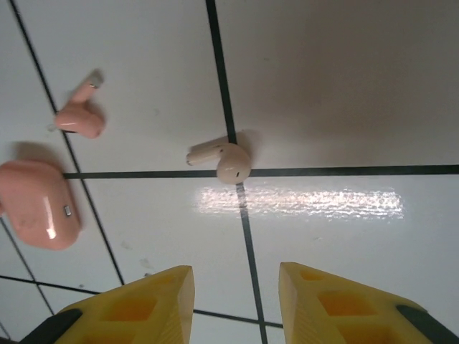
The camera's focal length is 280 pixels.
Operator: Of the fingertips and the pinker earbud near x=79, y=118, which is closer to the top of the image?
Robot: The pinker earbud near x=79, y=118 is closer to the top edge than the fingertips.
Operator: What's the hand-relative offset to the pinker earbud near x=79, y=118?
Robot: The end effector reaches the pinker earbud near x=79, y=118 with its fingertips after moving 7.6 cm to the left, 3.6 cm up and 6.7 cm forward.
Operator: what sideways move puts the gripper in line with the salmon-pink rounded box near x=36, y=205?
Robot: The lateral offset of the salmon-pink rounded box from the gripper fingertips is 11.5 cm to the left.
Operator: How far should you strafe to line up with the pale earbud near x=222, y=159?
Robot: The left/right gap between the gripper fingers and the pale earbud near x=222, y=159 measures 0.5 cm to the left.
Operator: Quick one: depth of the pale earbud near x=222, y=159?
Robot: The depth of the pale earbud near x=222, y=159 is 12.4 cm.
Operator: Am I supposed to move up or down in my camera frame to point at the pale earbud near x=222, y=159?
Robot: Judging by the wrist camera, the tool tip reaches alignment with the pale earbud near x=222, y=159 by moving up.
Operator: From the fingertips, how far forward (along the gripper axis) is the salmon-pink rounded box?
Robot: In the pointing direction, the distance still to close between the jaws and the salmon-pink rounded box is 7.0 cm.
